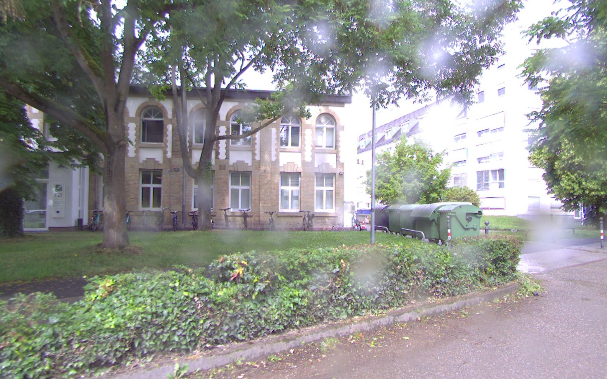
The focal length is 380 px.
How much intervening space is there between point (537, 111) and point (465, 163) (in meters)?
35.5

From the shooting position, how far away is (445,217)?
11.2 meters

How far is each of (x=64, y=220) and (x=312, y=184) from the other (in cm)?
1319

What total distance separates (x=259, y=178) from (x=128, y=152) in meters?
7.35

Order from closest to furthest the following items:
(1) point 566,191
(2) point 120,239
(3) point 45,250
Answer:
(3) point 45,250 < (2) point 120,239 < (1) point 566,191

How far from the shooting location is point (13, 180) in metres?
10.6

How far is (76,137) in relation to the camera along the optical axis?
1314 centimetres

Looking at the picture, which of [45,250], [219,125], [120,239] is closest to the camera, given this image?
[45,250]

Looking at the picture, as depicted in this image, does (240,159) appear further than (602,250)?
Yes

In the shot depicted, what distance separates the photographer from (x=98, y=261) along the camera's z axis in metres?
6.86

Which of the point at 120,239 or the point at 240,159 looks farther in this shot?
the point at 240,159

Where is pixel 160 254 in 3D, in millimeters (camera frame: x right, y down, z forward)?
(-3078, 1335, 7938)

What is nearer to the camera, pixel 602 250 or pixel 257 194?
pixel 602 250

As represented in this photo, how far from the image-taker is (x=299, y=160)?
22.3 m

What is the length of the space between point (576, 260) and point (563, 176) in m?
18.7

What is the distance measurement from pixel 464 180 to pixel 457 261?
4634 cm

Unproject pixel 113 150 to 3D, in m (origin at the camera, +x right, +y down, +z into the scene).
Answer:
(-4.32, -0.85, 8.44)

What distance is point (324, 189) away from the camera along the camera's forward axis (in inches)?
914

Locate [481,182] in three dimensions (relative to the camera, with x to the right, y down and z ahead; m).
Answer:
(21.11, -0.71, 45.70)

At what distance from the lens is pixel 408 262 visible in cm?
496

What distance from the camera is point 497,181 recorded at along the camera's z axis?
45.2m

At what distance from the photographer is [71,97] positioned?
1307 cm

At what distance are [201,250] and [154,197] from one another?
17.9m
